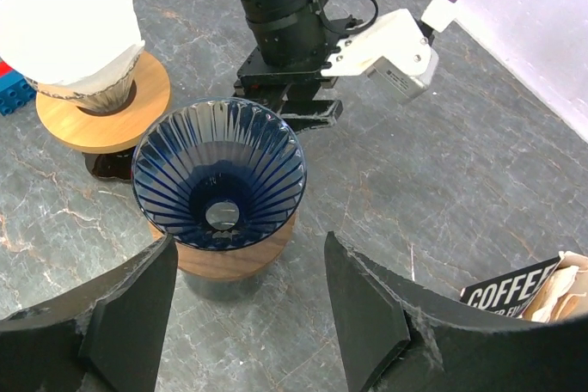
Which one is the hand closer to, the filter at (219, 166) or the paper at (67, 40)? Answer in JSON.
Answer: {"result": "filter"}
